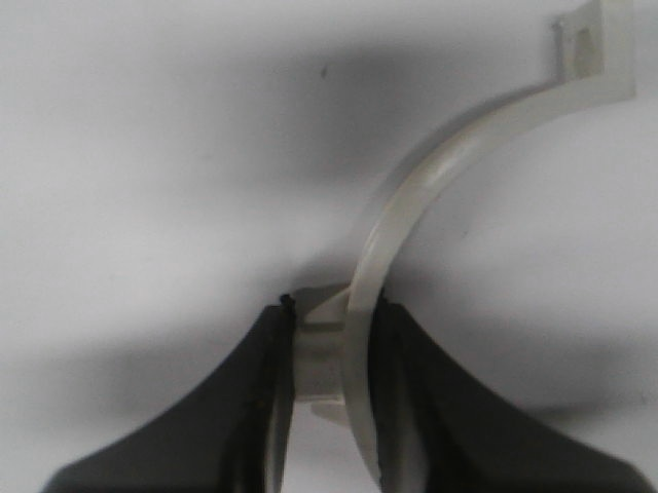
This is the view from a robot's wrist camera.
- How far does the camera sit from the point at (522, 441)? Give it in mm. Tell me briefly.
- 67 millimetres from the camera.
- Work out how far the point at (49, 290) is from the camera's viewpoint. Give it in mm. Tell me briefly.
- Somewhere near 125 millimetres.
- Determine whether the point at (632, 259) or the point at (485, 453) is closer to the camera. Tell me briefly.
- Looks like the point at (485, 453).
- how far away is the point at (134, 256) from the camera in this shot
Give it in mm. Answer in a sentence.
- That's 125 millimetres.
